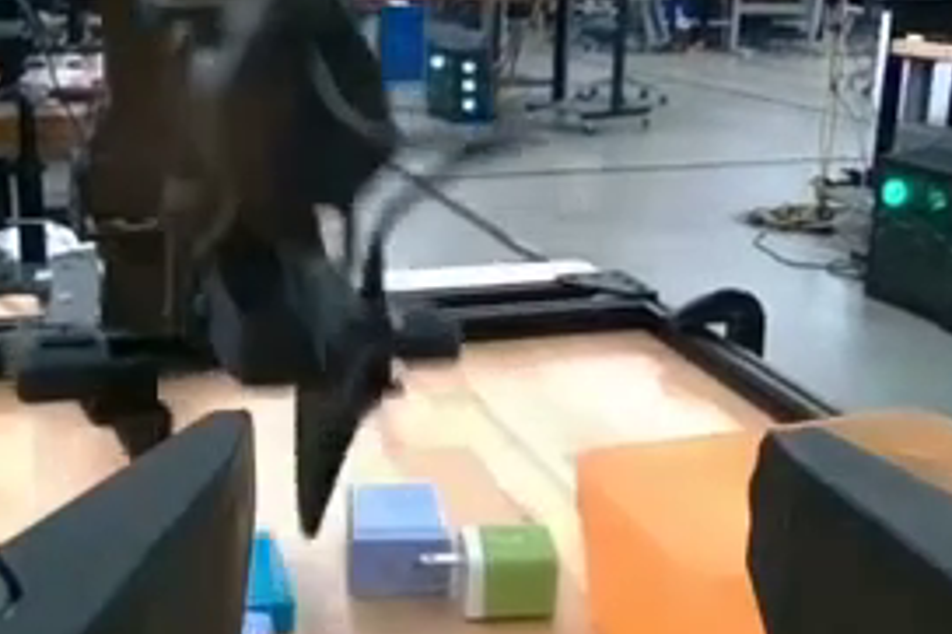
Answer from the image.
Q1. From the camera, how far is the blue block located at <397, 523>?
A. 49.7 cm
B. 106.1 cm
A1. A.

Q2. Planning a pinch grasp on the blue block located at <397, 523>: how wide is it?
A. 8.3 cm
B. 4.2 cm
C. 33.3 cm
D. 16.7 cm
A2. B.

